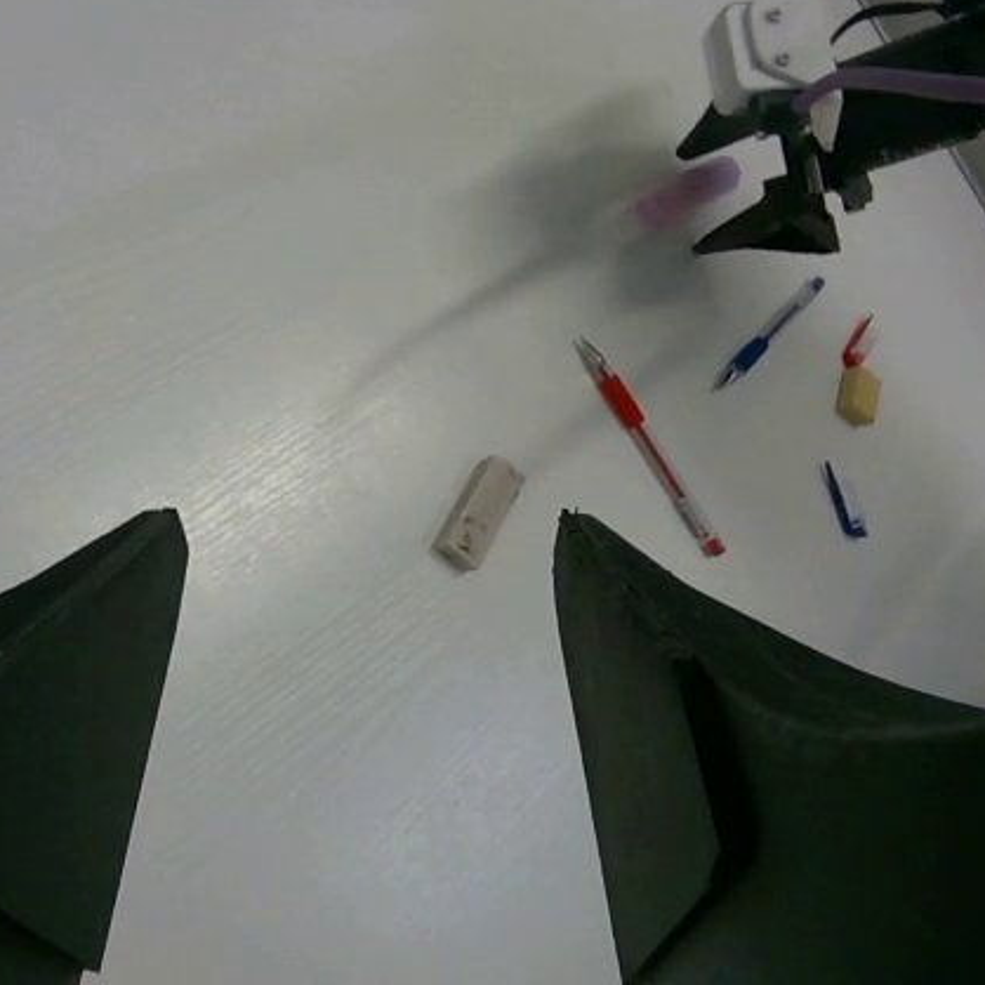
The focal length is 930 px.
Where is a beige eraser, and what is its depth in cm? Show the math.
Location: (477, 512)
Edges: (450, 565), (507, 462)
Apparent span = sqrt((507 - 450)^2 + (565 - 462)^2) = 118 px
Actual span: about 5.7 cm
Distance from the camera = focal length * actual span / apparent span = 930 * 5.7 / 118 = 44.9 cm
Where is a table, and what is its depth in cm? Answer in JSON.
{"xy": [229, 137], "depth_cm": 42.8}
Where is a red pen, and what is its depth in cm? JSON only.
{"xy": [658, 460], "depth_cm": 49.5}
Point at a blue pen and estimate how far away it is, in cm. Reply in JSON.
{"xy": [771, 333], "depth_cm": 56.5}
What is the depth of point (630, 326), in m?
0.515
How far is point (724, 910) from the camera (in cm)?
7.3
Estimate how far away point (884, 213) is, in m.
0.667
